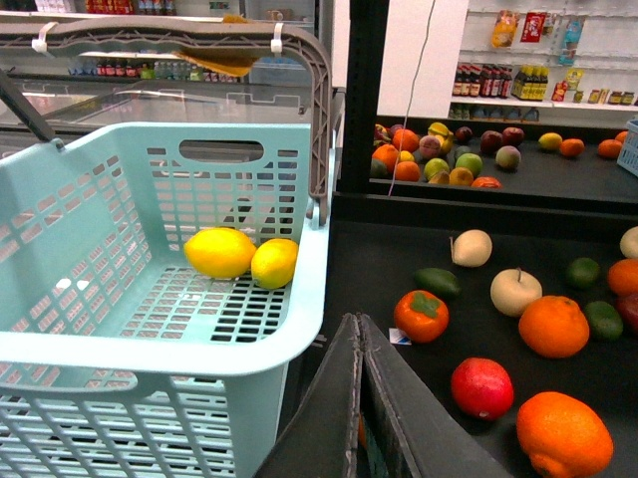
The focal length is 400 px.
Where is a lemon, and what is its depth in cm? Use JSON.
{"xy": [220, 253], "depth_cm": 47.1}
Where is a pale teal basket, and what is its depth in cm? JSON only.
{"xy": [143, 365], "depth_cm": 15.7}
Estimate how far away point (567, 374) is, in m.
0.59
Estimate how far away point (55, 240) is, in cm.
36.7
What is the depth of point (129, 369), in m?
0.16
